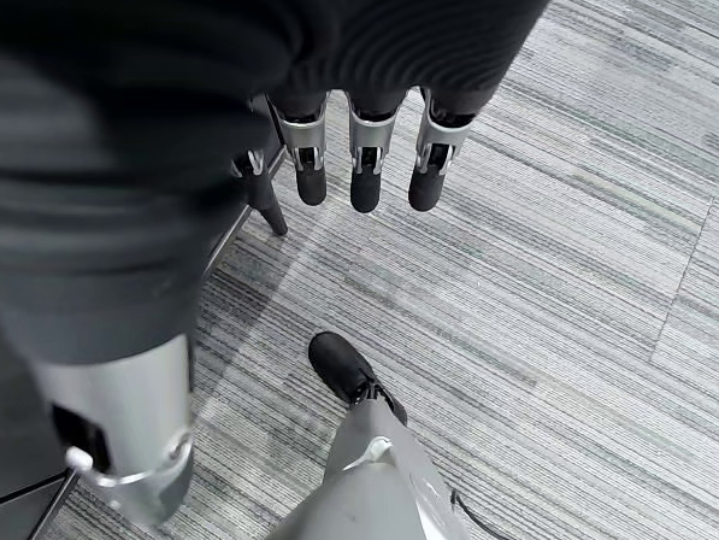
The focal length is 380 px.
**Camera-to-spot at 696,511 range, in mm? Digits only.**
539

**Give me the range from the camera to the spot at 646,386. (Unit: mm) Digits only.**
584

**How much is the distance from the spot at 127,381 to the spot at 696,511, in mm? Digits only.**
769

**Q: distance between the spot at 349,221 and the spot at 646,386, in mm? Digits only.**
512

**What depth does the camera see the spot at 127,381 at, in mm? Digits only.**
60

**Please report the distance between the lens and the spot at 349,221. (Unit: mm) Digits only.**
651

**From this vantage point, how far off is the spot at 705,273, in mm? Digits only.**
628

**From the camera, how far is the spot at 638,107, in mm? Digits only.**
702

